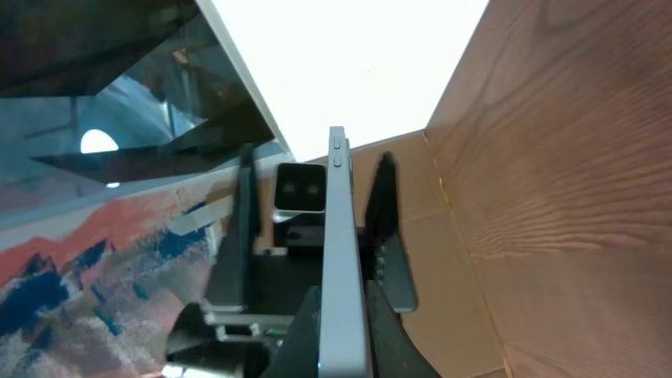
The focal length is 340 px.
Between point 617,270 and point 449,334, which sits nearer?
point 617,270

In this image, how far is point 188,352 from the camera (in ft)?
0.755

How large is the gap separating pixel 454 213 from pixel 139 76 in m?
0.723

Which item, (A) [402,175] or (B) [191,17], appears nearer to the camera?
(B) [191,17]

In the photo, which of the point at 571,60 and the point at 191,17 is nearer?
the point at 571,60

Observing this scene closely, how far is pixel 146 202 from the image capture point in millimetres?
880

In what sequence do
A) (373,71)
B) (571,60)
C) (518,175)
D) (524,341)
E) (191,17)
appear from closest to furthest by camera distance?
(571,60), (191,17), (518,175), (373,71), (524,341)

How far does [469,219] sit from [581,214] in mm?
353

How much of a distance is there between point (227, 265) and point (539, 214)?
0.479 metres

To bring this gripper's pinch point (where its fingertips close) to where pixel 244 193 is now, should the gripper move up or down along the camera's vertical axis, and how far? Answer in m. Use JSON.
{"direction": "up", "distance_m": 0.032}

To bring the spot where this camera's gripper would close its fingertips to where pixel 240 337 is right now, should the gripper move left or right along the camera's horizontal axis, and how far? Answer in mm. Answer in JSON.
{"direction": "left", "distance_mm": 47}

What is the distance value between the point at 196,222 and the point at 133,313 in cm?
26.5

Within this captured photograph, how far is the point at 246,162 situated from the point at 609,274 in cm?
43.6

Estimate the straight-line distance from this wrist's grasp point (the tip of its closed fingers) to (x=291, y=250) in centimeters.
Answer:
11.1

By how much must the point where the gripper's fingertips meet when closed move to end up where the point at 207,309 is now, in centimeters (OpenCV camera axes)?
(-5.8, 2.2, 6.4)

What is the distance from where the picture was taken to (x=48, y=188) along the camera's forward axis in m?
0.811

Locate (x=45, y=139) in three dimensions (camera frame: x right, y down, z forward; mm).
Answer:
(-531, -89, 624)

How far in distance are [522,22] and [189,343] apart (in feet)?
1.599

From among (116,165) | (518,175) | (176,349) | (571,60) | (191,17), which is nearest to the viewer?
(176,349)

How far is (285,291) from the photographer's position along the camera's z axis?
0.592ft

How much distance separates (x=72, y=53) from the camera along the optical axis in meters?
0.457

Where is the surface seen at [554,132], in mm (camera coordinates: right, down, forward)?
(270, -66, 410)

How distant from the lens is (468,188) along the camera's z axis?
71.3cm

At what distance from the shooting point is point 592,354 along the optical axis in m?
0.456

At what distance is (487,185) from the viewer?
62.3 centimetres

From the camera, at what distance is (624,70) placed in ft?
0.988

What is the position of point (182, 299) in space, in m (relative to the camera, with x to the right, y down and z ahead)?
(-0.368, 0.275, 0.828)
